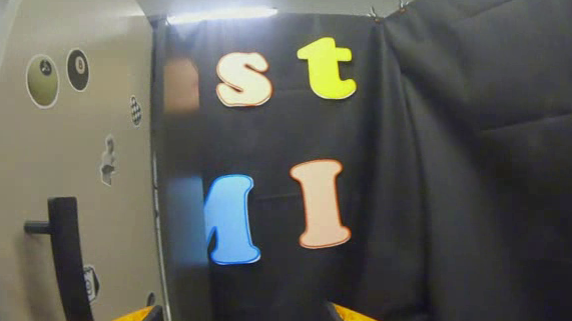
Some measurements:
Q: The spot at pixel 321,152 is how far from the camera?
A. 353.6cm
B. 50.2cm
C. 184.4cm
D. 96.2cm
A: D. 96.2cm
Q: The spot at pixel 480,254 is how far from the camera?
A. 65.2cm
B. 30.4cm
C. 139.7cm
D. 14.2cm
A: A. 65.2cm
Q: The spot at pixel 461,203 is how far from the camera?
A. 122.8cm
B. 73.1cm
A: B. 73.1cm
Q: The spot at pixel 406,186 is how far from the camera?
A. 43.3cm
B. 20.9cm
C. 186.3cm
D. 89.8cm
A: D. 89.8cm
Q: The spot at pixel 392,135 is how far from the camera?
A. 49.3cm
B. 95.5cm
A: B. 95.5cm
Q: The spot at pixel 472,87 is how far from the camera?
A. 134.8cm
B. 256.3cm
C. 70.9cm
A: C. 70.9cm
